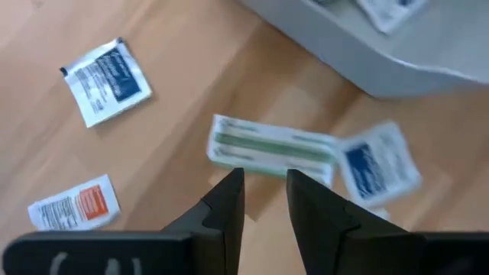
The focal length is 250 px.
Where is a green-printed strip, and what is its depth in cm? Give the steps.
Pixel: (270, 146)
Edge pixels: (215, 135), (334, 158)
Span in pixels = √((334 − 215)² + (158 − 135)²) = 121 px
Actual span ≈ 8.5 cm
Distance = focal length × actual span / span in pixels = 250 × 8.5 / 121 = 17.6 cm
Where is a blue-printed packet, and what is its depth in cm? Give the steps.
Pixel: (104, 77)
Edge pixels: (75, 97), (137, 66)
Span in pixels = √((137 − 75)² + (97 − 66)²) = 69 px
Actual span ≈ 5.0 cm
Distance = focal length × actual span / span in pixels = 250 × 5.0 / 69 = 18.1 cm
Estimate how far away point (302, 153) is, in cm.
17.4
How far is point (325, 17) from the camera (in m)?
0.12
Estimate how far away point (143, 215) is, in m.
0.18
